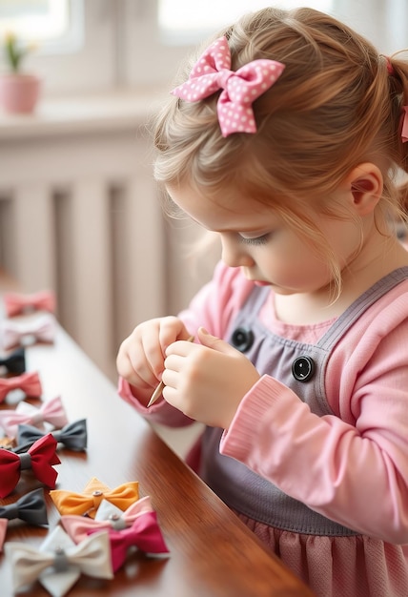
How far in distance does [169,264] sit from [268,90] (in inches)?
47.6

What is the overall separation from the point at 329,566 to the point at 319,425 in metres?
0.21

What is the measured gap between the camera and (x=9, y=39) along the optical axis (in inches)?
66.2

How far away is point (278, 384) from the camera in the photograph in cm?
75

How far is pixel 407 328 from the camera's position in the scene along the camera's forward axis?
809 millimetres

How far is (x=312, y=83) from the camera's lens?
0.75 metres

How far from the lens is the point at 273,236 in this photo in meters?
0.81

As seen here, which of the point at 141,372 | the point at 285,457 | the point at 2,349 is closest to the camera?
the point at 285,457

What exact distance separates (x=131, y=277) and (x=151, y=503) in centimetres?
117

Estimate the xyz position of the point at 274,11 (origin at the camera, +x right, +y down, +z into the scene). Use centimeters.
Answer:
(7, -29, 82)

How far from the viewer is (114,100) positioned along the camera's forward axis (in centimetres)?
186

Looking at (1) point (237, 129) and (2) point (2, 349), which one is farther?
(2) point (2, 349)

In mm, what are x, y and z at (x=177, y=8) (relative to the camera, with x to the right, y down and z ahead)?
(-64, -709, 1977)

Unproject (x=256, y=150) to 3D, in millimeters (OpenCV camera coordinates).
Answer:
(49, -138, 752)

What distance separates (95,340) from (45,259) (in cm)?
22

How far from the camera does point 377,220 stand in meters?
0.88

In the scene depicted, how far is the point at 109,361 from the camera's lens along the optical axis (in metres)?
1.88

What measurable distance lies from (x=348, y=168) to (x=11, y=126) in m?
1.02

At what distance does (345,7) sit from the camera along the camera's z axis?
2088mm

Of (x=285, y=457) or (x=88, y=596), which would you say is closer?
(x=88, y=596)

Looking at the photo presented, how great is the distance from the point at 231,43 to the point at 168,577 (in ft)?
1.66

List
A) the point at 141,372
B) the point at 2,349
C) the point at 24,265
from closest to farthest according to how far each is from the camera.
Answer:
the point at 141,372
the point at 2,349
the point at 24,265
